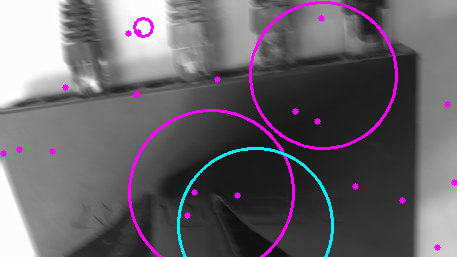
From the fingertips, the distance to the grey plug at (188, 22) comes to 6 cm.
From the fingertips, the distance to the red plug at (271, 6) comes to 7 cm.
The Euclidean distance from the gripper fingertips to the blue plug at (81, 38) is 7 cm.
